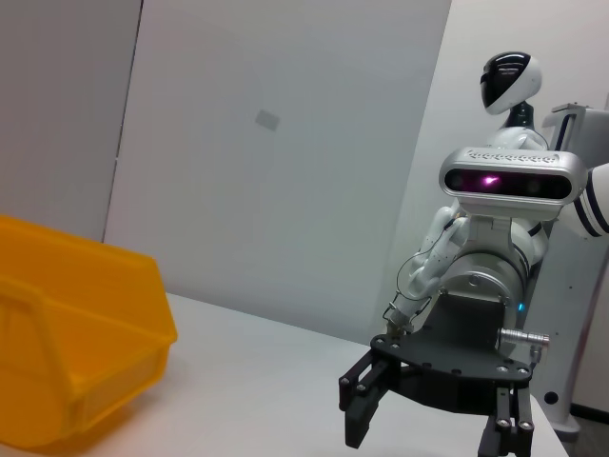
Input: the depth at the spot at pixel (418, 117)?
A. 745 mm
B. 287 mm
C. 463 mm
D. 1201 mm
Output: A. 745 mm
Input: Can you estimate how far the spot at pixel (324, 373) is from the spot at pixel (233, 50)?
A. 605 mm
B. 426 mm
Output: B. 426 mm
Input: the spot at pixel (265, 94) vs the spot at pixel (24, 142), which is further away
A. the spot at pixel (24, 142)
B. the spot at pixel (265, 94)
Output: B. the spot at pixel (265, 94)
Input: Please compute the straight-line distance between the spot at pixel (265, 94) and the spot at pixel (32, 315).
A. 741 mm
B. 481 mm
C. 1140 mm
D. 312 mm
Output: B. 481 mm
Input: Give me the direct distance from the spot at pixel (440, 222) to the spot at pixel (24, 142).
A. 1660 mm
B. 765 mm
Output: A. 1660 mm
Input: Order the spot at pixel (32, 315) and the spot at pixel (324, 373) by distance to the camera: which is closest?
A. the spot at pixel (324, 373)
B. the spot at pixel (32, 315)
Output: B. the spot at pixel (32, 315)
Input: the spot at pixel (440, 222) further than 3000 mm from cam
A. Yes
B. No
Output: B. No
